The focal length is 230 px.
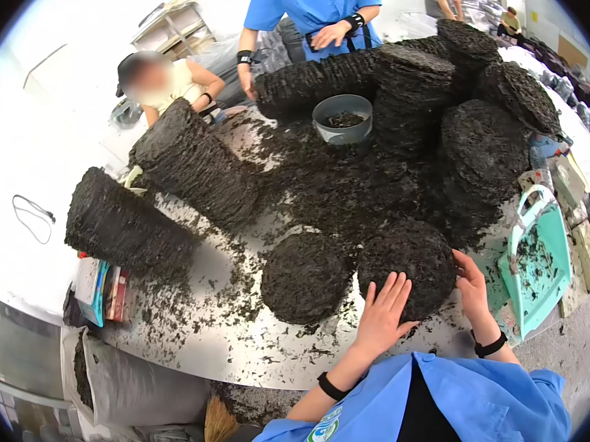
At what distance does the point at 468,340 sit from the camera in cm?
35.3

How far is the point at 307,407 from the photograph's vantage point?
300mm

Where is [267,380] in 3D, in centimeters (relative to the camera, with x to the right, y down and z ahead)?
(-6.9, 39.7, 46.3)

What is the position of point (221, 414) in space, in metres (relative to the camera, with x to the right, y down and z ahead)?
(-0.460, 1.192, 0.969)

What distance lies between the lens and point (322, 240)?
525 millimetres

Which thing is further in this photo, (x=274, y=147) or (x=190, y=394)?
(x=190, y=394)

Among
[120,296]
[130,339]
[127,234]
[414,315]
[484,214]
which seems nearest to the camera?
[414,315]

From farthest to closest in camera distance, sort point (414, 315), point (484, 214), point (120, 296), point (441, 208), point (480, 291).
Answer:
point (120, 296), point (441, 208), point (484, 214), point (414, 315), point (480, 291)

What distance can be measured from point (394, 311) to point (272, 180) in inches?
21.45

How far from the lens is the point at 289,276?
512 mm

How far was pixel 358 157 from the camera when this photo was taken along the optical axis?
65.2 cm

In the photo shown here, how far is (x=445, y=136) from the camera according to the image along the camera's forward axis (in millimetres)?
373

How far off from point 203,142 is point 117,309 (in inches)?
34.26

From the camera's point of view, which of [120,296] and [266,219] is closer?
[266,219]

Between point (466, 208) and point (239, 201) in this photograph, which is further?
point (239, 201)

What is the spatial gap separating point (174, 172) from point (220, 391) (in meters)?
1.40

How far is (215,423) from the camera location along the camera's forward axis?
0.90 metres

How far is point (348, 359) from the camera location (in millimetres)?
340

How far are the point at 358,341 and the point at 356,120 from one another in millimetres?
725

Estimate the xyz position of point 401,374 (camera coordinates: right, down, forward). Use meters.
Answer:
(0.152, 0.216, 0.243)

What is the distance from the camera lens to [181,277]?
2.319 ft

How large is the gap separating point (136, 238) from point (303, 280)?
0.52m

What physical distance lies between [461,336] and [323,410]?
0.34m
